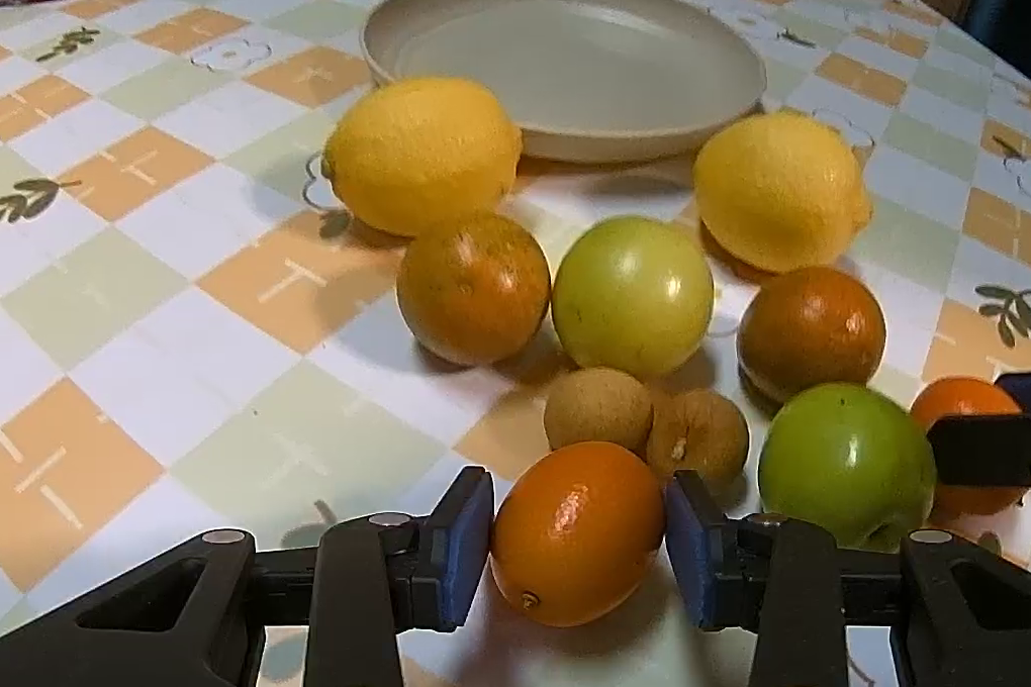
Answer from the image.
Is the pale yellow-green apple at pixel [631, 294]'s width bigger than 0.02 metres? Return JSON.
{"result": true}
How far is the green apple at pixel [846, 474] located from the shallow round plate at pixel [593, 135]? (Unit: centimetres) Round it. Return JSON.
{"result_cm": 17}
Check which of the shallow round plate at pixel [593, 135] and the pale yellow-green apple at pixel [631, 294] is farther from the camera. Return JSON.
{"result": "shallow round plate"}
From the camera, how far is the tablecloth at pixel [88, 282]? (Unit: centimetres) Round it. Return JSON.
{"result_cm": 23}
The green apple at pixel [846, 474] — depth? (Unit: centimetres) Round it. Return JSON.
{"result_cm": 16}
